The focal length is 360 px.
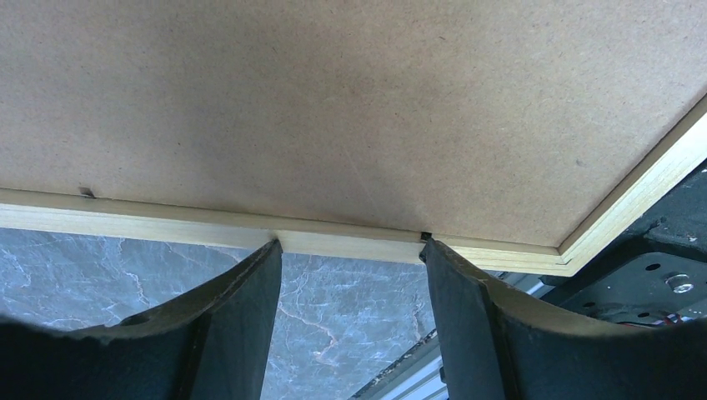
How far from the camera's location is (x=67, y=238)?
169 mm

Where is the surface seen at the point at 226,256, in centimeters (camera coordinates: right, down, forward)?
(-6.7, 2.7, 18.1)

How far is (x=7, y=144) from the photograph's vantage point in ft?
0.39

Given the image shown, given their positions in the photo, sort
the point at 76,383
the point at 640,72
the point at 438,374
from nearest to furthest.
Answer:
the point at 76,383 < the point at 640,72 < the point at 438,374

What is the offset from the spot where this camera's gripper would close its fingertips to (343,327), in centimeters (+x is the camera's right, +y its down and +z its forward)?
(-0.9, 6.7, 9.4)

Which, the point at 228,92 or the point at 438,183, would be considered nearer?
the point at 228,92

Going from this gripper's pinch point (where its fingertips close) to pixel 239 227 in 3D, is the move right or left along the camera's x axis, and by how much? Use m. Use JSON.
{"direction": "left", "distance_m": 0.045}

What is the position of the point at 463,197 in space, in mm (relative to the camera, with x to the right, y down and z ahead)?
(39, -2, 136)

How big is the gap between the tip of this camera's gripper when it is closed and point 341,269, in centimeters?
4.5

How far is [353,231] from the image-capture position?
14.7 centimetres

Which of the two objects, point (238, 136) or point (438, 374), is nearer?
point (238, 136)

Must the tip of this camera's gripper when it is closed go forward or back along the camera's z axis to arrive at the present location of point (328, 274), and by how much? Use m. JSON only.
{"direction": "forward", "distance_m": 0.045}

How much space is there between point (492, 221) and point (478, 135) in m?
0.04

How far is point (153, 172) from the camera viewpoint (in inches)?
5.03

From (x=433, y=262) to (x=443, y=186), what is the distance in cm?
2.8

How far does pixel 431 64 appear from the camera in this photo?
0.10m

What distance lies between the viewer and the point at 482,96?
0.344ft

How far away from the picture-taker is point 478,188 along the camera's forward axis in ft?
0.43

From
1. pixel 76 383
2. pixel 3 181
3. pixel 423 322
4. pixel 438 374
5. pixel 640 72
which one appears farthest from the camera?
pixel 438 374

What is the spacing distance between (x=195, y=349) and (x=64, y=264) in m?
0.17

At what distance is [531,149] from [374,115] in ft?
0.18

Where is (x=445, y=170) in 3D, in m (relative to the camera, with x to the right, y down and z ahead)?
(0.030, -0.011, 0.126)

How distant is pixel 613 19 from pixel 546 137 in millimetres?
36

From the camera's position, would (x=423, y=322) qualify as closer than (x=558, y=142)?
No

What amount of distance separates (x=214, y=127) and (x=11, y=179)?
8.3cm

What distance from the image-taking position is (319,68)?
0.10m

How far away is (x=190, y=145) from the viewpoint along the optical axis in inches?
4.69
